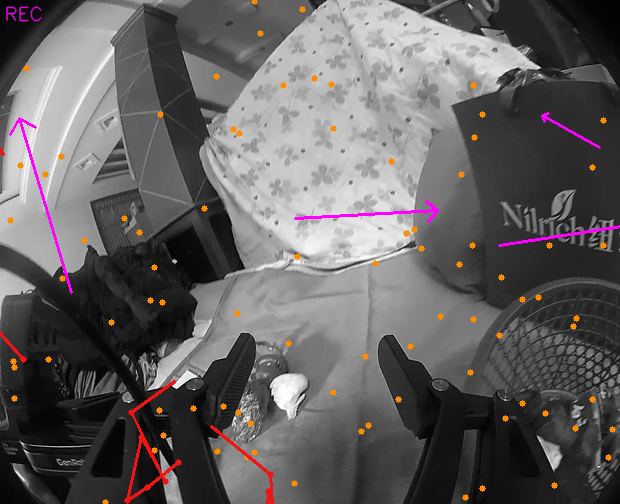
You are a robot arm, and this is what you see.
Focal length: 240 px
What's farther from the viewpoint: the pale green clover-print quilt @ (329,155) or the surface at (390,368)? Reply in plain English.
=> The farther one is the pale green clover-print quilt @ (329,155).
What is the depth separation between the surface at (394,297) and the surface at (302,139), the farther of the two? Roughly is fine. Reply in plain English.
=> My estimate is 45 centimetres.
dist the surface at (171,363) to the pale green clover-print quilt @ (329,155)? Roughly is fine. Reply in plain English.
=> approx 100 centimetres
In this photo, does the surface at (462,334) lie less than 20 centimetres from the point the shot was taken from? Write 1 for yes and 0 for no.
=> 0
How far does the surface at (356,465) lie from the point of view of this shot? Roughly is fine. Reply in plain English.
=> 20 centimetres, roughly.
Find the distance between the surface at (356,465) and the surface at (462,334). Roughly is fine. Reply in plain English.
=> They're about 25 centimetres apart.
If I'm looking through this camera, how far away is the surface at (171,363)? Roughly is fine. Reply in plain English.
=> Close to 61 centimetres.
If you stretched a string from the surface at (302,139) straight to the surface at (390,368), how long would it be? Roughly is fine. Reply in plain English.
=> 107 centimetres
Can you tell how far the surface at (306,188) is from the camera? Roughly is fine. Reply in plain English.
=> That's 100 centimetres.
